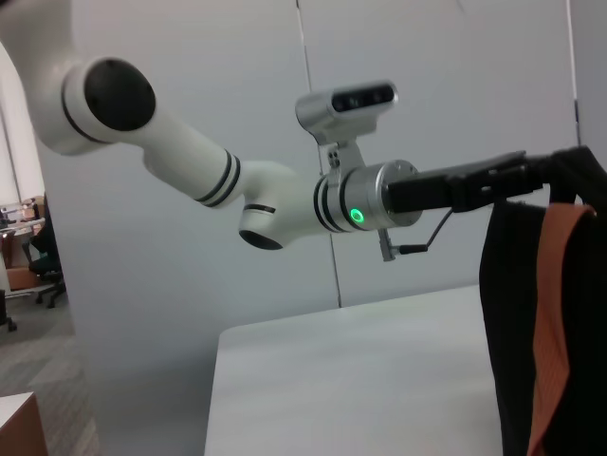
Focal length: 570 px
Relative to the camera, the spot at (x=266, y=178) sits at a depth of 55.9 cm.
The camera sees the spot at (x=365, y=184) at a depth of 47.0 cm.
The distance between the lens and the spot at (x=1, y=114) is 503.0 cm.
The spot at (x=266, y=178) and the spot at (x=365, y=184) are 12.5 cm apart.
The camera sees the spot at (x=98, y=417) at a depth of 87.2 cm.
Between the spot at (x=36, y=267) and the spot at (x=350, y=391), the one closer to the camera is the spot at (x=350, y=391).
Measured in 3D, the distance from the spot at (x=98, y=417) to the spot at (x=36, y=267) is 445.8 cm.
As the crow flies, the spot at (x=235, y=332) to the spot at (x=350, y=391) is 29.1 cm.
